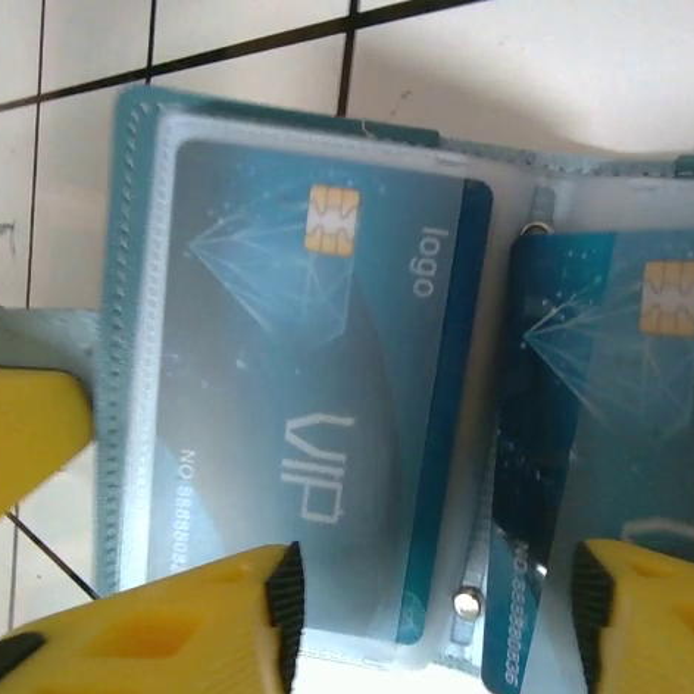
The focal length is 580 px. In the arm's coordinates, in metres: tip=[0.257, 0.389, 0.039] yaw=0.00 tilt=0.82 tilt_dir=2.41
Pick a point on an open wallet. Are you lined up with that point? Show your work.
Open wallet: at (138, 147)
Where the gripper would land if it went straight down: (487, 551)
Error right in the image ~ -0.042 m
Error up in the image ~ 0.072 m
Image right, in the arm's axes = (cos(yaw), sin(yaw)) = (cos(0.00), sin(0.00)) = (1.000, 0.000)
Image up, in the arm's axes = (-sin(yaw), cos(yaw)) = (0.000, 1.000)
Move = error right * image right + error up * image up = -0.042 * (1.000, 0.000) + 0.072 * (0.000, 1.000) = (-0.042, 0.072) m
Goal = tip + move = (0.257, 0.389) + (-0.042, 0.072) = (0.215, 0.461) m
Distance to move = sqrt((-0.042)**2 + 0.072**2) = 0.083 m
Lined up (within 0.02 m)? 0.083 >= 0.02, so no
